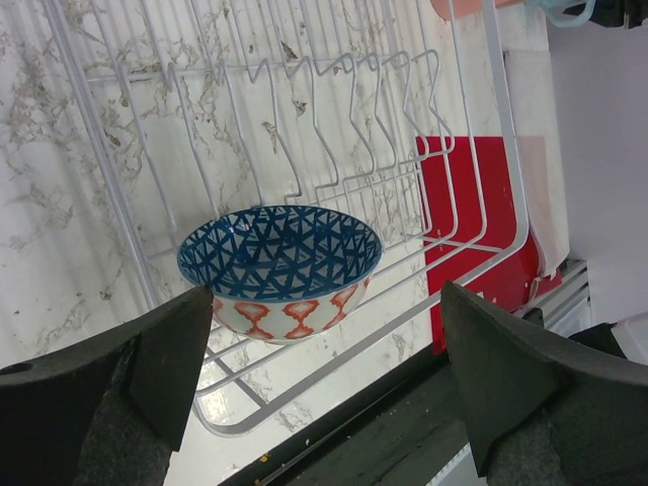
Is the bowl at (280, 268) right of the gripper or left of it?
Hmm, left.
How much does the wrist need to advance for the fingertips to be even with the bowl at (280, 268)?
The bowl at (280, 268) is 0.087 metres ahead.
